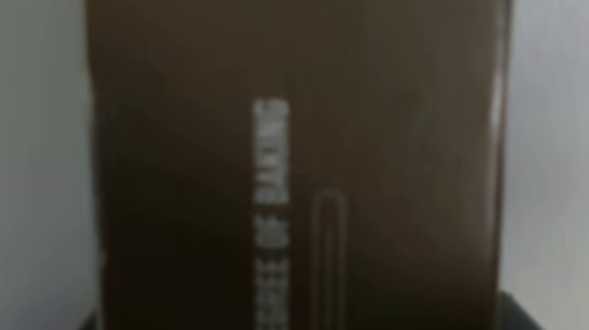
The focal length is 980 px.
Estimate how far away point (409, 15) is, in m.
0.08
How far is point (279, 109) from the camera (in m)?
0.08
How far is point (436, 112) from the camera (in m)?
0.08
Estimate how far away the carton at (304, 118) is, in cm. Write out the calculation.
Actual span ≈ 3.4 cm
Opposite edges: (93, 118), (503, 118)
Span in the image = 503 - 93 = 410 px
Distance = focal length · actual span / span in the image = 980 · 3.4 / 410 = 8.1 cm
